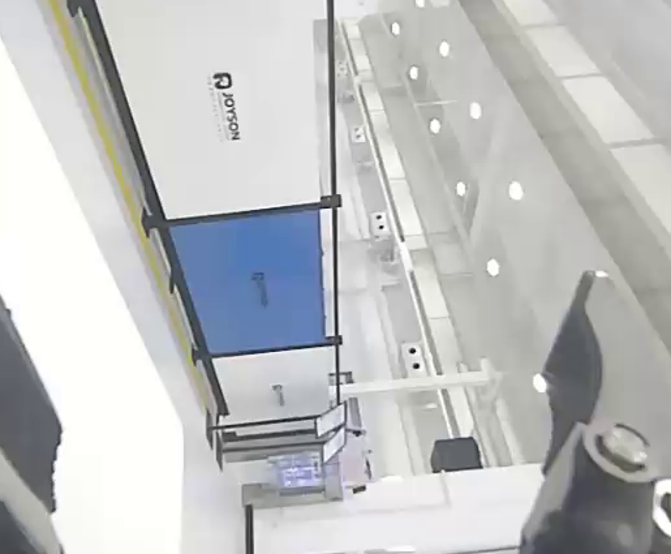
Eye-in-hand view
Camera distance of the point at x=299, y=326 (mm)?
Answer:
3589 mm
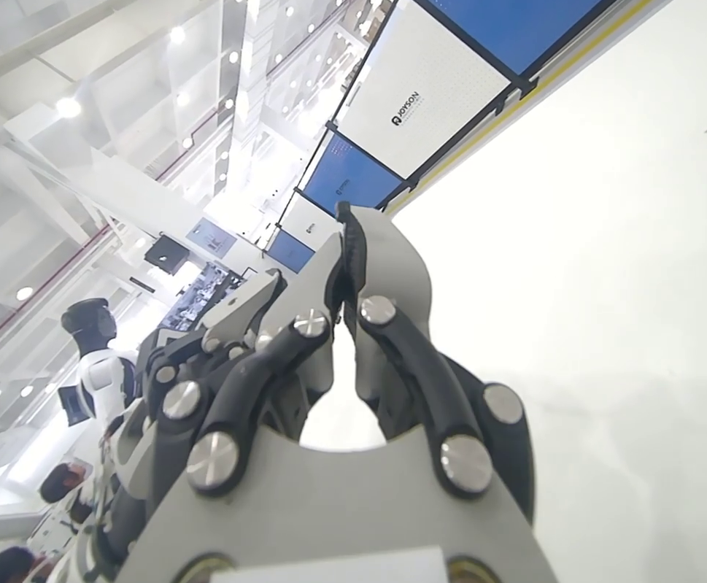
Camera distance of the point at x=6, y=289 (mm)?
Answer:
6739 mm
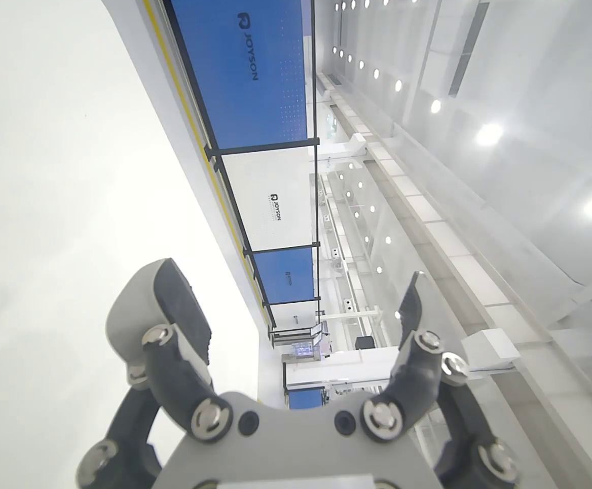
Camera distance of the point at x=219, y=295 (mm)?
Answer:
572 mm
